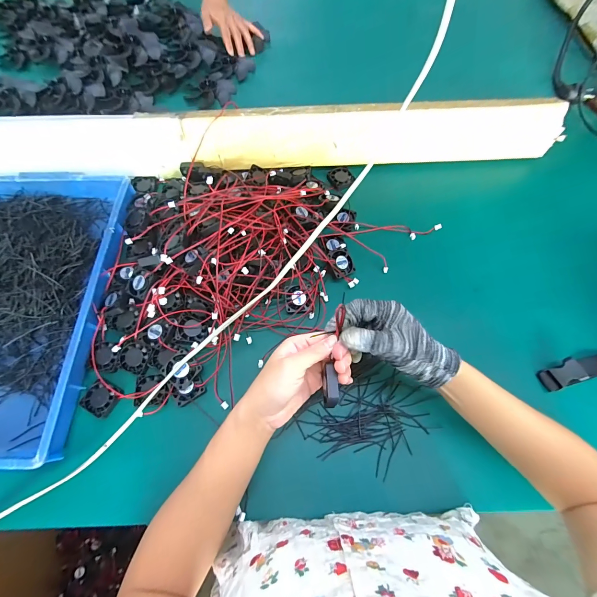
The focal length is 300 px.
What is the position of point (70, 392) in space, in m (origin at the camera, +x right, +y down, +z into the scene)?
(-0.289, 0.119, 0.383)

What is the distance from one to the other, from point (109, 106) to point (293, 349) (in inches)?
25.65

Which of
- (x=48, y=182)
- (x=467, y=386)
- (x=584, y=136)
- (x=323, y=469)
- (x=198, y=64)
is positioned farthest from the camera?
(x=198, y=64)

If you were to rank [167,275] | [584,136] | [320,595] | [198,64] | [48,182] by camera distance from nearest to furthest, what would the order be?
[320,595], [167,275], [48,182], [584,136], [198,64]

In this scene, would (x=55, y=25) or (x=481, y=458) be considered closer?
(x=481, y=458)

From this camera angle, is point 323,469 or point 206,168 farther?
point 206,168

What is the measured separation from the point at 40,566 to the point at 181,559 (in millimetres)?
836

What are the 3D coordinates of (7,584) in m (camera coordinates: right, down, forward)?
(-0.663, 0.651, 0.689)

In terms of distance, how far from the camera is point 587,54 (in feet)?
2.126

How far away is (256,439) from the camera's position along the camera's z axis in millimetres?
307

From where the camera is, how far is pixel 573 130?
1.886 feet

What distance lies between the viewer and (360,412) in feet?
1.276

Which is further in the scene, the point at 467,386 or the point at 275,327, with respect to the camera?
the point at 275,327

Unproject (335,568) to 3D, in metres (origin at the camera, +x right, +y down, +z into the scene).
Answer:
(0.027, 0.199, 0.223)

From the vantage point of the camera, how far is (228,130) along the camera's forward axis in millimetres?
494

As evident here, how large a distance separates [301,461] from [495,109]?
0.621m

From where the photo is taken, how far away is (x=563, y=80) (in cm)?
61.4

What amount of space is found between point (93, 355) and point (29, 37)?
799 millimetres

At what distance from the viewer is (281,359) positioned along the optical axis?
0.983 feet

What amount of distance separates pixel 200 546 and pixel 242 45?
90.0cm

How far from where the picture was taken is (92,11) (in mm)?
745

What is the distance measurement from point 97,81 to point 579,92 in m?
0.956

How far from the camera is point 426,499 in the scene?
35.0 cm
